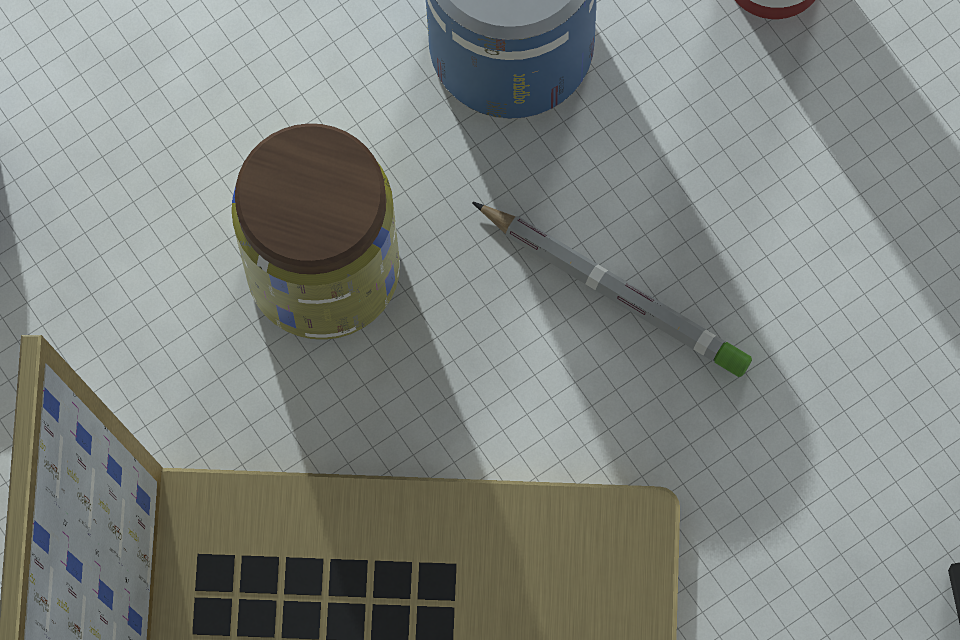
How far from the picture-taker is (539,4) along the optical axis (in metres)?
1.590

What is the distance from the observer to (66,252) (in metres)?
1.678

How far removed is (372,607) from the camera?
1.618 m

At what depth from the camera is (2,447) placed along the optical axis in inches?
65.09

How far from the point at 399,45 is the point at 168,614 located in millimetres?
279

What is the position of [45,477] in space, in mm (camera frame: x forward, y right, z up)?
(1446, -165, -60)

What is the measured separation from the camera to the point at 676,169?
168.5cm

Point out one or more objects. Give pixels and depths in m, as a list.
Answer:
- jar (316,231): 1.565 m

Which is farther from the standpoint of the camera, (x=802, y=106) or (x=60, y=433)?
(x=802, y=106)

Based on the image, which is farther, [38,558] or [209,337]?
[209,337]

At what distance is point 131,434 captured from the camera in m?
1.584

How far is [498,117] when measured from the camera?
1.688m

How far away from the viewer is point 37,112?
1.696 metres

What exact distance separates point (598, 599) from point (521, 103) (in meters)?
0.222

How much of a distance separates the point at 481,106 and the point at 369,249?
12.7cm

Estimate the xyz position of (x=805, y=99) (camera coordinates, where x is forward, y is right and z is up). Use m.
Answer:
(1.693, 0.145, 0.098)

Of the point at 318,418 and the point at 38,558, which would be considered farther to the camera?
the point at 318,418
